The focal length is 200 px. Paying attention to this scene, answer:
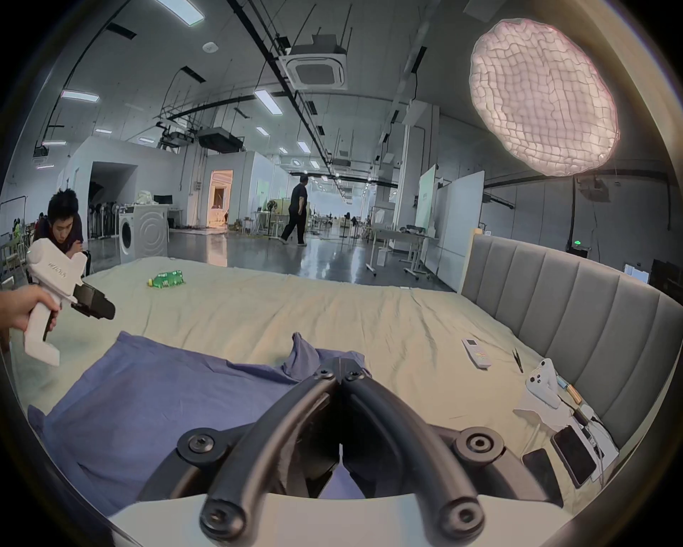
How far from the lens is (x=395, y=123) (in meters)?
5.340

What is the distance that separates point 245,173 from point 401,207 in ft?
17.453

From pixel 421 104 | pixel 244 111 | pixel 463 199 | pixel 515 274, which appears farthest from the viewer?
pixel 244 111

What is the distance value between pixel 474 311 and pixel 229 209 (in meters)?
7.567

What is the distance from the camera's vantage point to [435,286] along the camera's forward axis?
117.27 inches

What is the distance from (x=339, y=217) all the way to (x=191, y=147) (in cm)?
615.5

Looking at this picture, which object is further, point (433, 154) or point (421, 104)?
point (433, 154)

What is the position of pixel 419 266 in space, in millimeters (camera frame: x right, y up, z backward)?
(1719, 169, -4257)

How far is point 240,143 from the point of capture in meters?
5.653

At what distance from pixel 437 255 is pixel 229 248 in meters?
4.187

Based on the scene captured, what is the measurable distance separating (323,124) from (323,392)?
815.2 centimetres

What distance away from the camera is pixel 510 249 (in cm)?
64.4

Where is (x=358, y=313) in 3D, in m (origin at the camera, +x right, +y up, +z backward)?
(0.055, -0.135, -0.672)

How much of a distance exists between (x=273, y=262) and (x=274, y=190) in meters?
4.846

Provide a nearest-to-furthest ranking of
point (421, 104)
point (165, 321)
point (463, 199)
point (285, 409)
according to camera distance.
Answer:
point (285, 409) < point (165, 321) < point (463, 199) < point (421, 104)

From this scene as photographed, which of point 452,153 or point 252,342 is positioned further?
point 452,153

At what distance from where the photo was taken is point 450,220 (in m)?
3.041

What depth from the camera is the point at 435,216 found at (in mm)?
3729

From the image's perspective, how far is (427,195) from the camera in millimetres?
3654

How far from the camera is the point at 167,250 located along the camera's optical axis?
2.103 metres

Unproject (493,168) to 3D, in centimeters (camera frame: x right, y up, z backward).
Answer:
(595.6, 410.1, -573.3)

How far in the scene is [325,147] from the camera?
6863 mm

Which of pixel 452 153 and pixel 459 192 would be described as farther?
pixel 452 153
